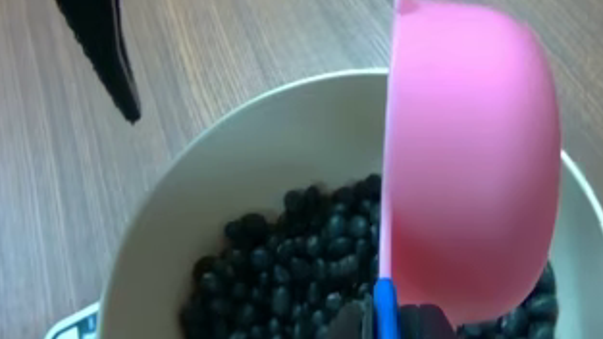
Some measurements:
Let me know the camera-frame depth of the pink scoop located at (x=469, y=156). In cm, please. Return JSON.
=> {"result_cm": 11.9}
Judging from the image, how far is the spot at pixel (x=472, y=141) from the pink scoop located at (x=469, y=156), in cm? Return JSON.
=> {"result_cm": 0.3}
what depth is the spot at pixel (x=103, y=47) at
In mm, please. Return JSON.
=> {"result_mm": 225}
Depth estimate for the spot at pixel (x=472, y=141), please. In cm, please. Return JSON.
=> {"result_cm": 11.9}
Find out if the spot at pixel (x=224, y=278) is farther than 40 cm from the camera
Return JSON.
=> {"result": false}
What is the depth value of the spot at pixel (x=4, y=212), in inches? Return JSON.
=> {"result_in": 15.2}
